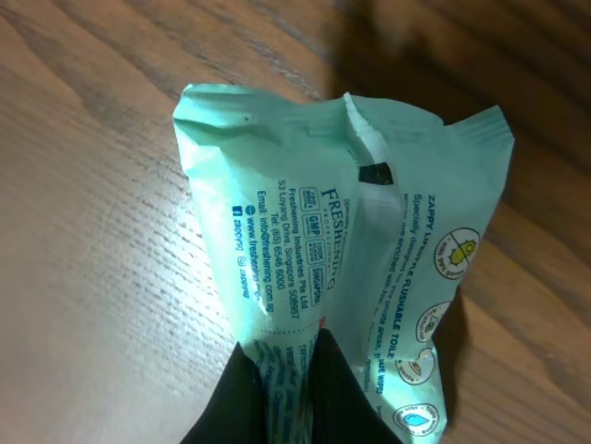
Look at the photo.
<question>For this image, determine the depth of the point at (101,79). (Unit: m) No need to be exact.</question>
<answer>about 0.12m</answer>
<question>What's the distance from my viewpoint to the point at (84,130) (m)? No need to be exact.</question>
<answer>about 0.13m</answer>
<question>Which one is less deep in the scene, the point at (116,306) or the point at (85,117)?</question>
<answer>the point at (85,117)</answer>
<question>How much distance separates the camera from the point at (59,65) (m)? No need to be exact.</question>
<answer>about 0.13m</answer>
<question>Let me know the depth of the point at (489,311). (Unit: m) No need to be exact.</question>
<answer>about 0.13m</answer>
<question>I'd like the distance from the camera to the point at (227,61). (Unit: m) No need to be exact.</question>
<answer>about 0.12m</answer>
